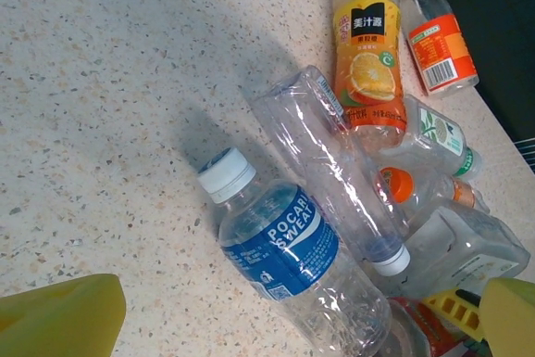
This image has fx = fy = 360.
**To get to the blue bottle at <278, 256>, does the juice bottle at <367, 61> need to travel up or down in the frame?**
Down.

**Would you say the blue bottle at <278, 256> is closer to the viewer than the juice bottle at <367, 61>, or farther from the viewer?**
Closer.

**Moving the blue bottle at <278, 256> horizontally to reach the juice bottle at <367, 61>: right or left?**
Right.

